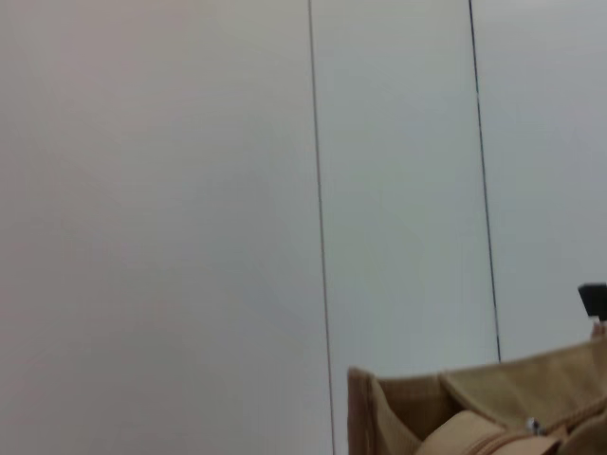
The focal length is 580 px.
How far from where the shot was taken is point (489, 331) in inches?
36.41

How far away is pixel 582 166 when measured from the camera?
2.856ft

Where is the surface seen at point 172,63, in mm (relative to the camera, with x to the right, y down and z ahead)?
(-109, -147, 509)

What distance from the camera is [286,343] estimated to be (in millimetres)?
578

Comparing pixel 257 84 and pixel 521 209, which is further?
pixel 521 209

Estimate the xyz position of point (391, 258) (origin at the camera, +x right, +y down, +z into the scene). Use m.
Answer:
(0.119, 0.036, 0.731)

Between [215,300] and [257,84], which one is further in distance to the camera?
[257,84]

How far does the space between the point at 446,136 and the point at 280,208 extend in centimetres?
39.9

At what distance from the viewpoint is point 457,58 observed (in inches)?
37.05

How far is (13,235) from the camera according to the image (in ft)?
1.315

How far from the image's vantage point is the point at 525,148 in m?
0.925

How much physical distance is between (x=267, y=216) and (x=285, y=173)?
54mm

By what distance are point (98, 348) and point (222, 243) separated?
145 mm

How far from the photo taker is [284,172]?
59.8 centimetres

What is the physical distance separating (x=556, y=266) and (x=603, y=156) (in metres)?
0.175

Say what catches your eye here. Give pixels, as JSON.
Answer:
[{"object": "slider", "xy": [533, 426]}]

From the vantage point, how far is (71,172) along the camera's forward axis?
0.433m

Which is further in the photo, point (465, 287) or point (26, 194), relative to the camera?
point (465, 287)
